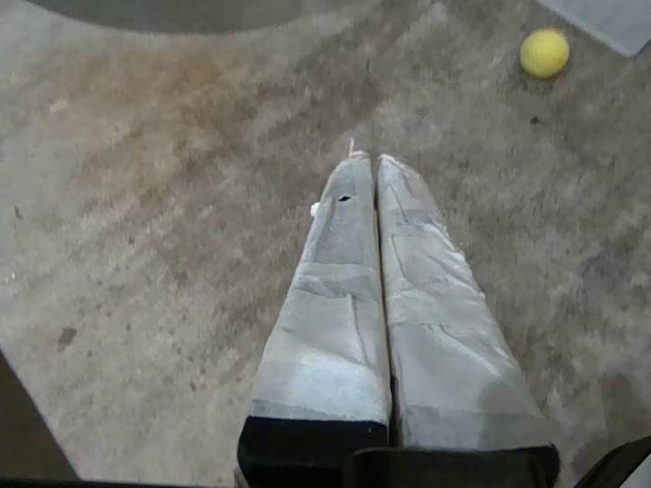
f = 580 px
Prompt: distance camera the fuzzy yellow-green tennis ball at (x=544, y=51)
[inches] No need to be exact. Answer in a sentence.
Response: It's 31 inches away.

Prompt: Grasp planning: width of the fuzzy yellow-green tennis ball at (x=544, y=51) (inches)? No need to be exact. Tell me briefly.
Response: Maybe 3 inches.

